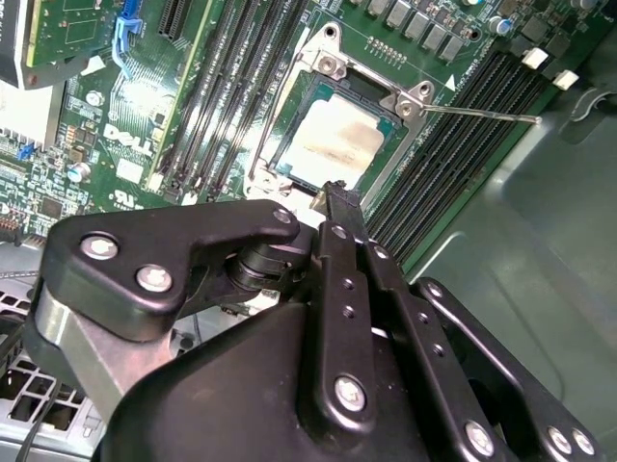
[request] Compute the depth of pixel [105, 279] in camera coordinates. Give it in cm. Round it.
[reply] 7 centimeters
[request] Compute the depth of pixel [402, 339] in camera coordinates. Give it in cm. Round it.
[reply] 9 centimeters
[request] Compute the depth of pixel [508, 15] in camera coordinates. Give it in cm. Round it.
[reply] 18 centimeters
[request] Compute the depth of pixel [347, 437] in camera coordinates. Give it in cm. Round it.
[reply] 6 centimeters
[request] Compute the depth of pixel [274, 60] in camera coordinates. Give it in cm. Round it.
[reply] 19 centimeters
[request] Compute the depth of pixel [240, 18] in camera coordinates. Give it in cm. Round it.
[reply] 18 centimeters
